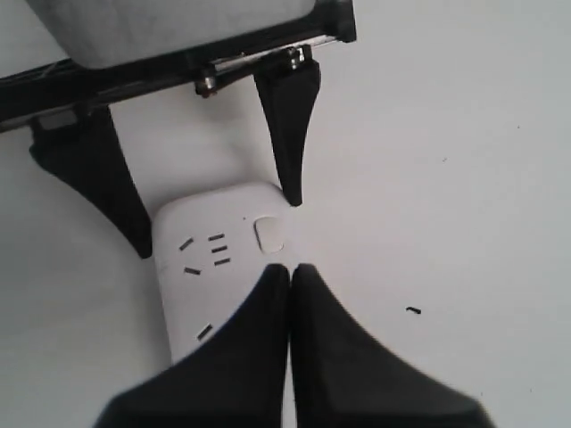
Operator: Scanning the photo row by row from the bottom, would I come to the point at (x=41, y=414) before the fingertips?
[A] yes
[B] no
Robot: A
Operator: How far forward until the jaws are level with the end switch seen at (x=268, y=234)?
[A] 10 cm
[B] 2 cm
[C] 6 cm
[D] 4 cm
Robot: A
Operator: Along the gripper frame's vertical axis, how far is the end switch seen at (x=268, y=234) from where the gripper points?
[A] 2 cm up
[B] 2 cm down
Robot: B
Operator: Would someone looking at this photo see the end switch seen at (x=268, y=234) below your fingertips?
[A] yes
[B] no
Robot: B
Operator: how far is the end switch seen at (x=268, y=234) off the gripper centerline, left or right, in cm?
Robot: 1 cm to the left.
